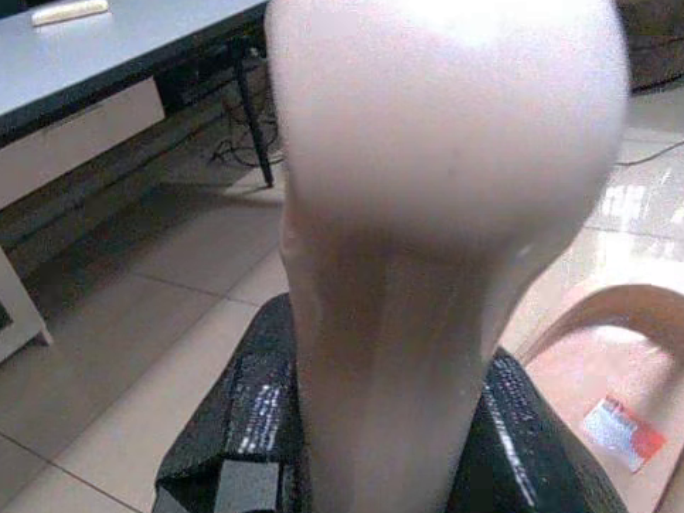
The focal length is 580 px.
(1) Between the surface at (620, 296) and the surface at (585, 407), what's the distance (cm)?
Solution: Roughly 11.9 cm
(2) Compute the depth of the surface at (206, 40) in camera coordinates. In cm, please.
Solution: Roughly 73.3 cm
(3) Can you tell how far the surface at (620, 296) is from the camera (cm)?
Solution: Roughly 56.5 cm
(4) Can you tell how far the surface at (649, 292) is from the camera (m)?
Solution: Roughly 0.548 m
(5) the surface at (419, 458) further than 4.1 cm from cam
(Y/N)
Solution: Y
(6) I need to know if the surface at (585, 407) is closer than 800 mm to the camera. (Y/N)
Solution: Y
